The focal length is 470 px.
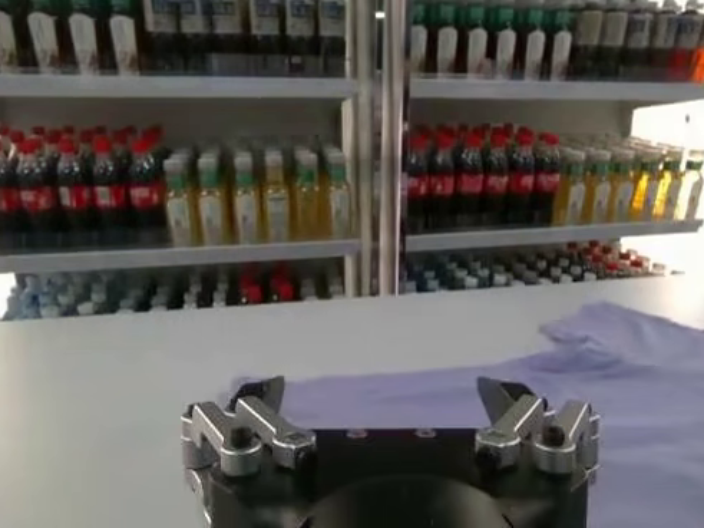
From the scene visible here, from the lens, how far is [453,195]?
1177 millimetres

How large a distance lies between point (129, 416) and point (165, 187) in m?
0.754

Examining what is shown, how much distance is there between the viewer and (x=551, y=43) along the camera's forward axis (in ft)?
3.737

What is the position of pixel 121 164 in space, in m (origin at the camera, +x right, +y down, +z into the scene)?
(-0.489, -0.210, 1.001)

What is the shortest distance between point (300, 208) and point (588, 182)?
744mm

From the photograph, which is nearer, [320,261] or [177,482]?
[177,482]

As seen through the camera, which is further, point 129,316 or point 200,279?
point 200,279

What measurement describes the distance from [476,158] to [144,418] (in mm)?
978

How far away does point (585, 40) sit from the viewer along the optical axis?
3.764 ft

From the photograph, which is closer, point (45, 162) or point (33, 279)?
point (45, 162)

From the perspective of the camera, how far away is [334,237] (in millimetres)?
1118

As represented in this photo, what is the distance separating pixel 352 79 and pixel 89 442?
0.891 m

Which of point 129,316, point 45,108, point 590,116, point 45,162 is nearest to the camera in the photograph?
point 129,316

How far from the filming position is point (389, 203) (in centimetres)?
100.1

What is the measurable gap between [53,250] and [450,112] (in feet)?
3.648

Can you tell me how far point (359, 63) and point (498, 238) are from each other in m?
0.531

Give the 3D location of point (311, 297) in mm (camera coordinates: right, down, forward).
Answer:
(-99, 84, 1173)

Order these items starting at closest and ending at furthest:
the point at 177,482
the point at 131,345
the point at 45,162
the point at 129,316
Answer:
the point at 177,482 → the point at 131,345 → the point at 129,316 → the point at 45,162

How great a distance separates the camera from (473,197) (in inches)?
45.96

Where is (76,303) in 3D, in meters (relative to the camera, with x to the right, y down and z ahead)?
(-0.642, 0.092, 1.096)

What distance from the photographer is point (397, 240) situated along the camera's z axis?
3.401ft

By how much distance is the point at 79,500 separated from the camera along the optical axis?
0.297 meters

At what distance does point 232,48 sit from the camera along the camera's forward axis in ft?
3.328
